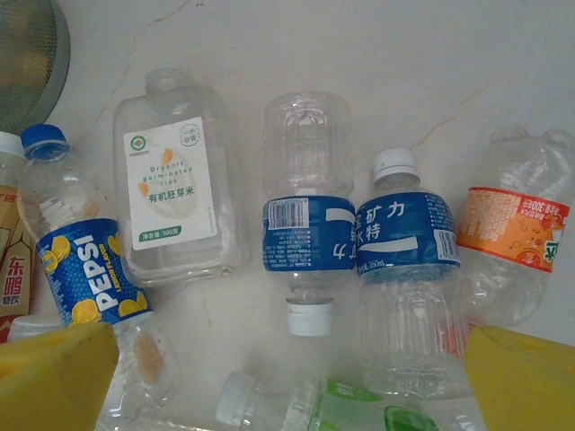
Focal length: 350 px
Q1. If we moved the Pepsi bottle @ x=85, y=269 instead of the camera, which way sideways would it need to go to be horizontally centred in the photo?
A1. Right.

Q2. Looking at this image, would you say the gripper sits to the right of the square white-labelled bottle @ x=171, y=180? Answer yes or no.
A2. Yes.

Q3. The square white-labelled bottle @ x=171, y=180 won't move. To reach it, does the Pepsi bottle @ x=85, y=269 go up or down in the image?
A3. Up.

